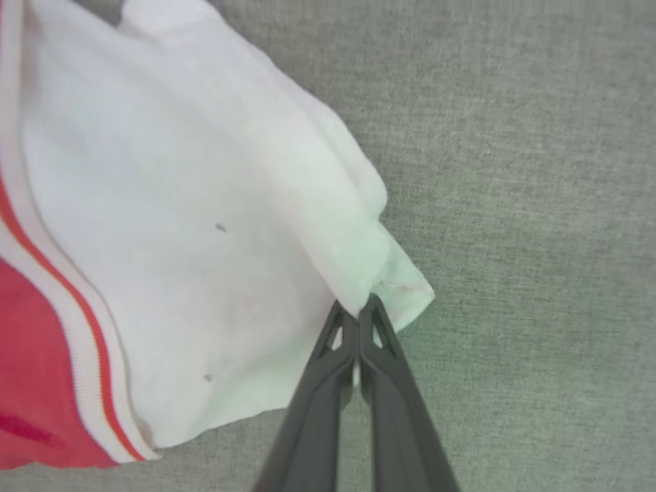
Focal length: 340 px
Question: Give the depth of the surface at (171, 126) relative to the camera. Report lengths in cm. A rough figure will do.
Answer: around 9 cm

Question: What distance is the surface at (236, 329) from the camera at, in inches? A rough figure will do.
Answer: around 4 in

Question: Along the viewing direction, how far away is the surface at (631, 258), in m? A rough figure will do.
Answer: around 0.10 m

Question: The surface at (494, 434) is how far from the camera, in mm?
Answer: around 111 mm

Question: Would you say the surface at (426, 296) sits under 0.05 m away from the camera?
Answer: no

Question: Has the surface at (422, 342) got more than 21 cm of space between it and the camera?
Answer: no

